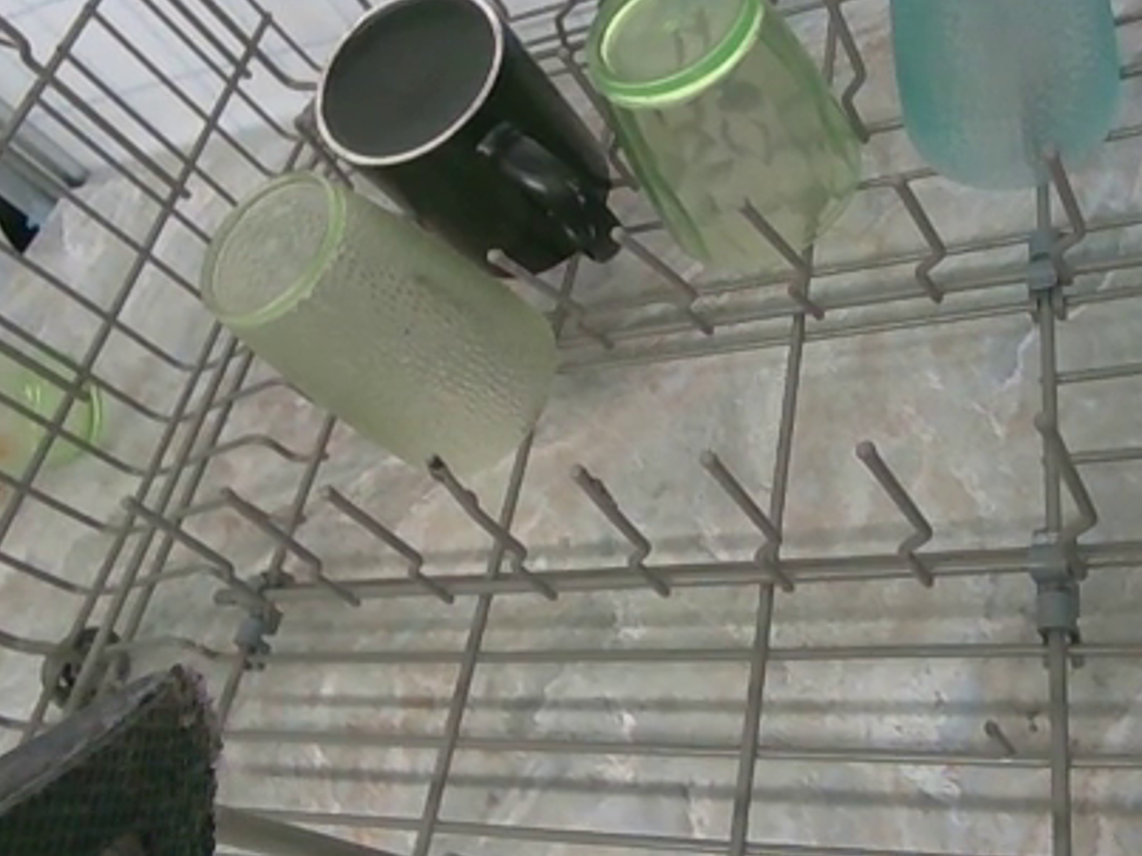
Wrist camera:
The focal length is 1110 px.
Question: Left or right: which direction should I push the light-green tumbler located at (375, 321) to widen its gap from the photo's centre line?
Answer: left

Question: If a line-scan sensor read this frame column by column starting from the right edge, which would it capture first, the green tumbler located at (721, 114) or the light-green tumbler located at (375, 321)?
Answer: the green tumbler

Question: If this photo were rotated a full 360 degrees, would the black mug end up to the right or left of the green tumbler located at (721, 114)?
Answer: left

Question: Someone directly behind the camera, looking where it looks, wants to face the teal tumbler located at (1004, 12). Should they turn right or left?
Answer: right

